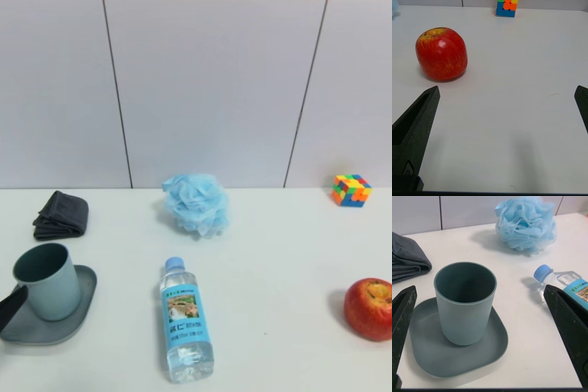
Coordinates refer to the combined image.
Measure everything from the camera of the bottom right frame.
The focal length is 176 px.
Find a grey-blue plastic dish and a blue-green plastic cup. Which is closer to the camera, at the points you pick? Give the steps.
Grey-blue plastic dish: pixel (460, 367), depth ≈ 23.5 cm
Blue-green plastic cup: pixel (465, 318), depth ≈ 19.6 cm
Comparison: 19.6 < 23.5
Closer to the camera: blue-green plastic cup
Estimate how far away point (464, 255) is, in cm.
42.0
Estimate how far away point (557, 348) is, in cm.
26.0
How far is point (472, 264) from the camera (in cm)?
22.3
